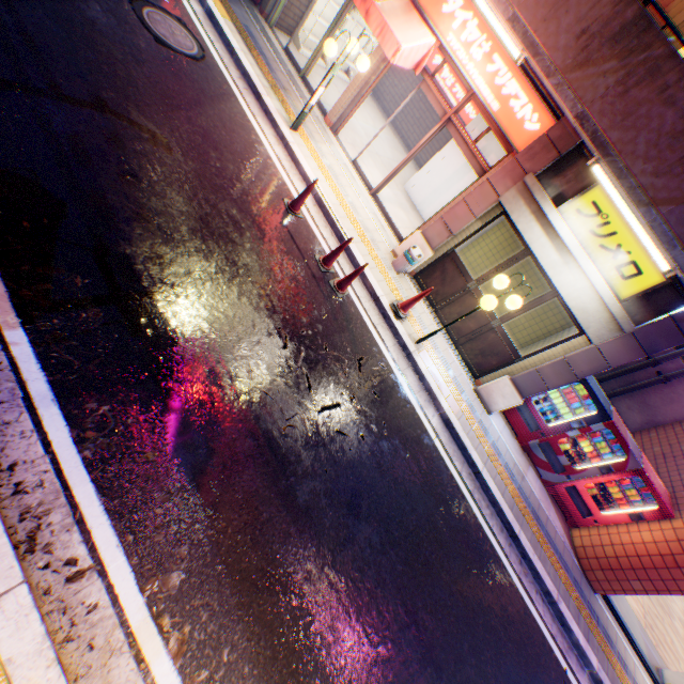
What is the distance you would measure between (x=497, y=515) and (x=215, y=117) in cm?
970

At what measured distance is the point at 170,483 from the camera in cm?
339

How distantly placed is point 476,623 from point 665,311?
6.20 meters

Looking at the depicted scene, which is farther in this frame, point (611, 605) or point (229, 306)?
point (611, 605)

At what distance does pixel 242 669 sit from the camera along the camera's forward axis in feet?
10.2

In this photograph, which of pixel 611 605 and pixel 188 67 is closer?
pixel 188 67

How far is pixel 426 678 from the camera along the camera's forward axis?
4289 millimetres

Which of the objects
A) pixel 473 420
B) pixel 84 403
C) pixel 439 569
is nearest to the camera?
pixel 84 403

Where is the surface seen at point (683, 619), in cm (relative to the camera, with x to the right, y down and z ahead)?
(1095, 889, 1097)

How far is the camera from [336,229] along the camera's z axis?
7582mm

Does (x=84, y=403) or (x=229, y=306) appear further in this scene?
(x=229, y=306)

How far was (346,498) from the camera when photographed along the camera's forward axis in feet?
15.4

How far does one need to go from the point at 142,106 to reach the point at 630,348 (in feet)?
31.2

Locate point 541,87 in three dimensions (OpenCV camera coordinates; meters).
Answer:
(3.69, -4.72, 6.33)

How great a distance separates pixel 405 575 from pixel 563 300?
577 cm

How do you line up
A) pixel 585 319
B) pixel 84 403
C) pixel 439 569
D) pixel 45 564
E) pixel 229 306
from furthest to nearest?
pixel 585 319
pixel 439 569
pixel 229 306
pixel 84 403
pixel 45 564

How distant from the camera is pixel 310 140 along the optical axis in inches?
337

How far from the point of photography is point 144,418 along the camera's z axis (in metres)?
3.50

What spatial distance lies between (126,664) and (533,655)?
6.48m

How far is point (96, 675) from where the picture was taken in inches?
99.0

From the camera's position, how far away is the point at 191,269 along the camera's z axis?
4.71m

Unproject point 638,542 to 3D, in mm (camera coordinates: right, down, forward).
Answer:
(6274, 4239, 7234)

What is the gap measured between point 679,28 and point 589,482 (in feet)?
28.6
